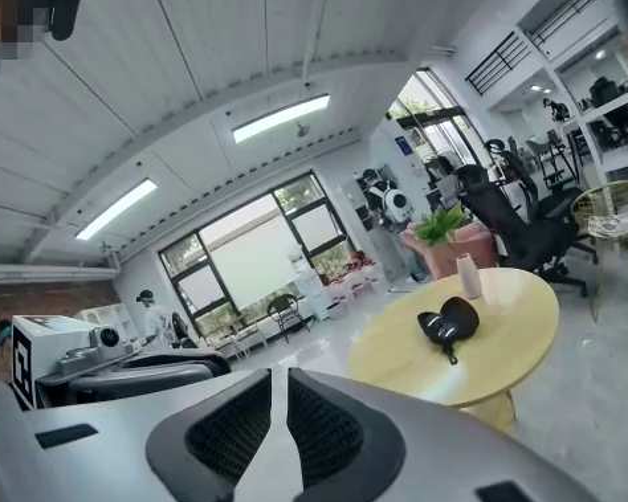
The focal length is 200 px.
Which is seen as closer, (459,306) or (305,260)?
(459,306)

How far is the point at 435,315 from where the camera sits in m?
0.522

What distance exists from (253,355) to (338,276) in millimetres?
1996

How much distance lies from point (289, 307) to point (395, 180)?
9.119 feet

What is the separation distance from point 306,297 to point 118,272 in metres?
3.490

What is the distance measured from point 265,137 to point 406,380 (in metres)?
3.173

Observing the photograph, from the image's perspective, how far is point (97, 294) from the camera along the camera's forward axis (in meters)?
2.170

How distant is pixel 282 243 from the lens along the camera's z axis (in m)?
3.759

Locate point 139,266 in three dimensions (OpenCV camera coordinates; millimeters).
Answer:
(-3258, 231, 2925)

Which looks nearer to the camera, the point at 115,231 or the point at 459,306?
the point at 459,306

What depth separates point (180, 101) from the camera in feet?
4.575

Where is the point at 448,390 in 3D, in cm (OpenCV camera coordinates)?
(26.0, 24.5, 29.5)

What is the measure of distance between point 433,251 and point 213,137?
102.42 inches

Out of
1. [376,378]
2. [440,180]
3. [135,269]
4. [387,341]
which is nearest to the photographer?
[376,378]

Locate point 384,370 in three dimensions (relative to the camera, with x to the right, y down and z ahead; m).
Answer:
(0.183, 0.286, 0.441)

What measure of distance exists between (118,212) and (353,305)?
345.7cm

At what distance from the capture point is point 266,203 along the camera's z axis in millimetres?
3784

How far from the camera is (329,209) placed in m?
3.994

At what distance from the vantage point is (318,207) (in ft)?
13.012

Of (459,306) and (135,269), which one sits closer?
(459,306)

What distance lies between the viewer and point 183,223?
3.208 metres

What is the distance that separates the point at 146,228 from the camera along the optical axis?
9.317 feet

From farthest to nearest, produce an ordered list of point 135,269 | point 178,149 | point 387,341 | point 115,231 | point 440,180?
point 440,180 → point 135,269 → point 115,231 → point 178,149 → point 387,341
